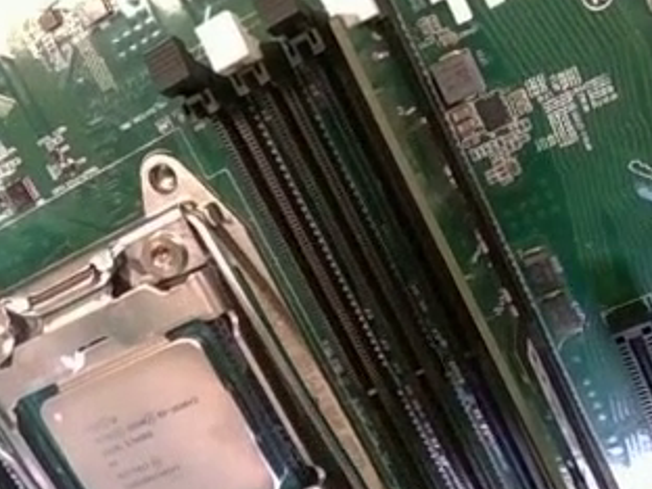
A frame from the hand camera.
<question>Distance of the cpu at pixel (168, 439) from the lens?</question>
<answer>16.6 centimetres.</answer>
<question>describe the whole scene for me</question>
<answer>Close-up of a green circuit board seen at an angle. A silvery processor sits in a metal-framed socket at the lower left, and long dark memory slots with black and white end latches run diagonally beside it. Small chips and fine traces fill the right side, with a bright, washed-out patch in the lower right corner.</answer>
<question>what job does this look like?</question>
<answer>Looks like assembling or servicing a computer board.</answer>
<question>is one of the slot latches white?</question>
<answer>Yes, one is white.</answer>
